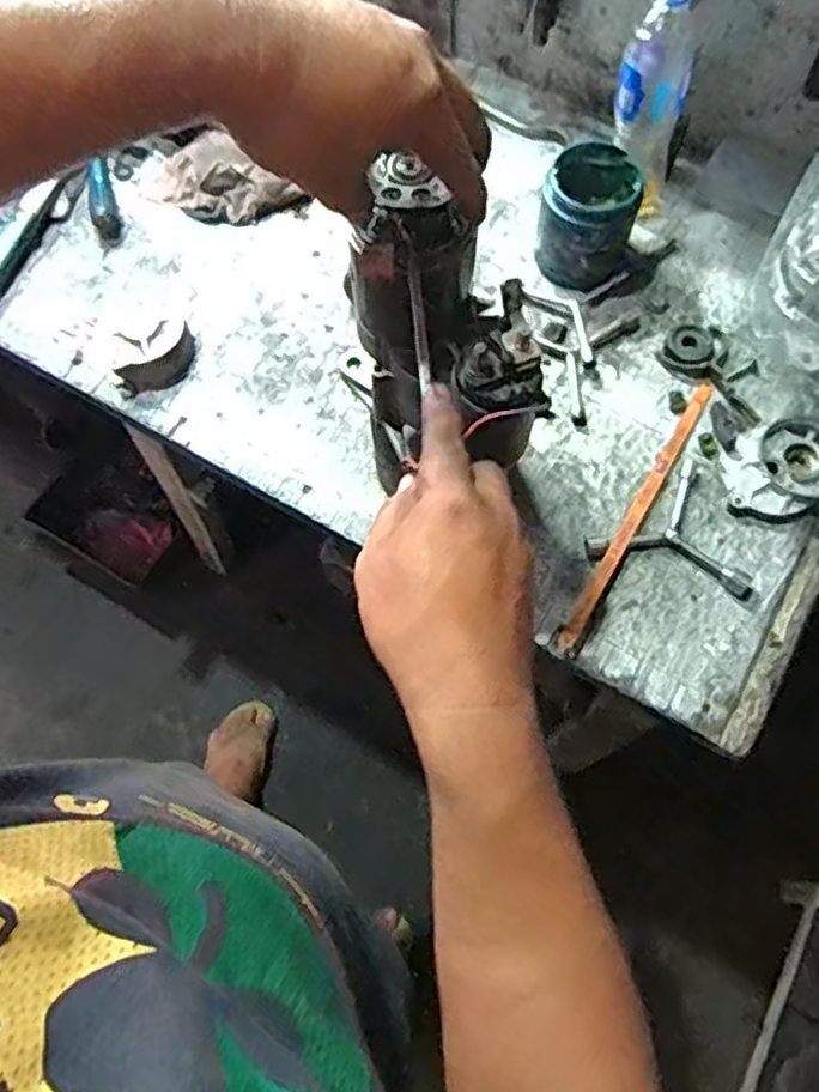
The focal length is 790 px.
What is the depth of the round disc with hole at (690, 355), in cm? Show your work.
Edge pixels: (657, 353), (716, 353)
True size across the line of sight: about 5.8 cm
Apparent size = 716 - 657 = 59 px
Depth = focal length * true size / apparent size = 790 * 5.8 / 59 = 77.7 cm
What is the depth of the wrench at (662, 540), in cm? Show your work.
Edge pixels: (685, 461), (748, 601)
True size across the line of sight: about 13.5 cm
Apparent size = sqrt((748 - 685)^2 + (601 - 461)^2) = 154 px
Depth = focal length * true size / apparent size = 790 * 13.5 / 154 = 69.3 cm
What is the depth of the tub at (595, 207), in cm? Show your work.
Edge pixels: (609, 142), (561, 287)
True size across the line of sight: about 14.9 cm
Apparent size = sqrt((609 - 561)^2 + (287 - 142)^2) = 153 px
Depth = focal length * true size / apparent size = 790 * 14.9 / 153 = 76.9 cm
